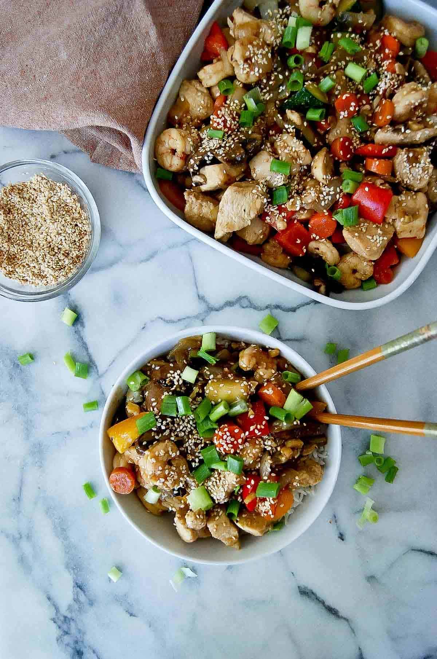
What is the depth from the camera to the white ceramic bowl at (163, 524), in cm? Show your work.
Edge pixels: (99, 444), (341, 444)
Physical size across the line of sight ≈ 16.0 cm
Apparent size = 341 - 99 = 242 px
Focal length ≈ 950 px
Depth = focal length × physical size / apparent size = 950 × 16.0 / 242 = 62.8 cm
